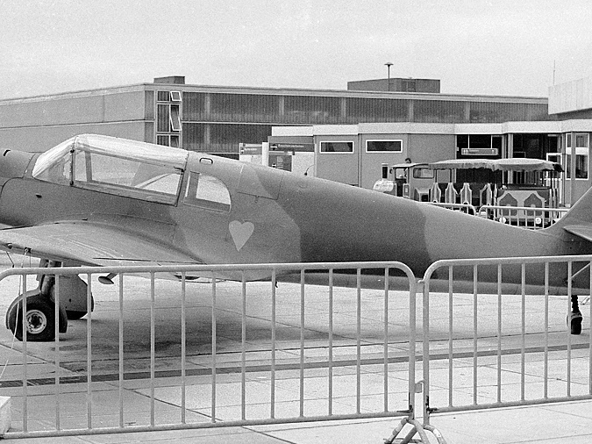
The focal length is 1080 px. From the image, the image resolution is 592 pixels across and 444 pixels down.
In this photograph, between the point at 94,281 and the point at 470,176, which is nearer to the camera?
the point at 94,281

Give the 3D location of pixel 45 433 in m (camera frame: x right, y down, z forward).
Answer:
(-1.41, 1.18, 6.02)

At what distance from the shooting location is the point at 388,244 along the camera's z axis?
38.3ft

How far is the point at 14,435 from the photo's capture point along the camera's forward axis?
5978mm

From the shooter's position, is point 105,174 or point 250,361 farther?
point 105,174

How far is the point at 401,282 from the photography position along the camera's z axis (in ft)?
39.2

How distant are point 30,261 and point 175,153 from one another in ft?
21.1

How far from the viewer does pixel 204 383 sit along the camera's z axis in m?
8.83

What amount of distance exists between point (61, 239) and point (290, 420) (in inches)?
191

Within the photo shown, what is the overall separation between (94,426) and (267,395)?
5.59ft

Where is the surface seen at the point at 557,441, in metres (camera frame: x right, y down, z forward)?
(1.65, 1.39, 6.87)

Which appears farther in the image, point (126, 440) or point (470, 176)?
point (470, 176)

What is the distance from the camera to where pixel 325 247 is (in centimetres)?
1180

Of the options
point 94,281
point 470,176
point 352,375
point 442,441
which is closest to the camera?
point 442,441

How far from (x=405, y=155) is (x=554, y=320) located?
152ft

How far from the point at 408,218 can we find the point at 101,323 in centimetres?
379

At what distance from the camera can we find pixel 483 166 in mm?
45180

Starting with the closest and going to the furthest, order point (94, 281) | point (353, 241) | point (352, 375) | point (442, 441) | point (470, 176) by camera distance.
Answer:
1. point (442, 441)
2. point (352, 375)
3. point (353, 241)
4. point (94, 281)
5. point (470, 176)

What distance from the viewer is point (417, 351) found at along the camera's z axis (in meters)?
10.9

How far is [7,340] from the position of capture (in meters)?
11.1

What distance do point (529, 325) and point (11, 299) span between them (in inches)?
270

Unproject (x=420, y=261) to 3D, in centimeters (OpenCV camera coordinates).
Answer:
(134, 43, 1166)

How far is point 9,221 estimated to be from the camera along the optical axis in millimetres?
12821
